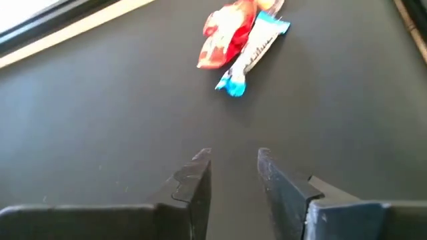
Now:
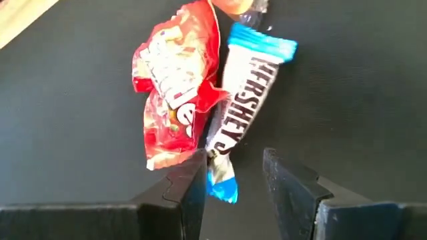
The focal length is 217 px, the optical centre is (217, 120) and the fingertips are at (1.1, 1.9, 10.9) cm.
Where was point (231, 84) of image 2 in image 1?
[251, 41]
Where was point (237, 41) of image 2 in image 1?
[261, 17]
